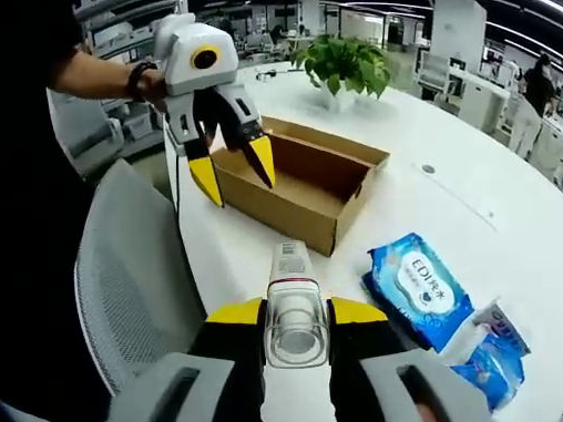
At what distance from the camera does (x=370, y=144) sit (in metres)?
0.620

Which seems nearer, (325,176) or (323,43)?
(325,176)

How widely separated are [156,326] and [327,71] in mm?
810

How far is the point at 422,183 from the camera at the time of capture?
486mm

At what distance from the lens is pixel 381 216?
0.425 meters

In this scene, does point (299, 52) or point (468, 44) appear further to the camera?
point (468, 44)

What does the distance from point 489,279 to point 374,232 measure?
25.5 centimetres

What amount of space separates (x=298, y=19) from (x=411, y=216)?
20.860 ft

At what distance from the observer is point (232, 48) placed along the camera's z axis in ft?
0.591

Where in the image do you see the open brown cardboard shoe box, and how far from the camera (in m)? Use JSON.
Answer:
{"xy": [307, 185], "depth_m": 0.500}

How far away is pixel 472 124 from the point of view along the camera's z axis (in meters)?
2.078

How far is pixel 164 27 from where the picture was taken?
151 millimetres

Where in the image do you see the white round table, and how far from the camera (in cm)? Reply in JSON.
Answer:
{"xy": [473, 202], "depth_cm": 42.5}

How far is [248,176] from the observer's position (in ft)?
1.759

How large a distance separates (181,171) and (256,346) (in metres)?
0.592

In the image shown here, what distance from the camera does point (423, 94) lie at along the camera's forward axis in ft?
9.329

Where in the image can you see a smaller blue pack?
[492,362]

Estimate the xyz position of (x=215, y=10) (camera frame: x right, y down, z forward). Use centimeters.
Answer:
(-177.8, -495.7, 406.3)

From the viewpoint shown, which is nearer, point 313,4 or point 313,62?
point 313,62

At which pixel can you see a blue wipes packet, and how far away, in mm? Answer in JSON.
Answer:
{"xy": [420, 290], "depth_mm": 266}

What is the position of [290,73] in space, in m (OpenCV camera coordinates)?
(0.050, -0.889, 1.328)
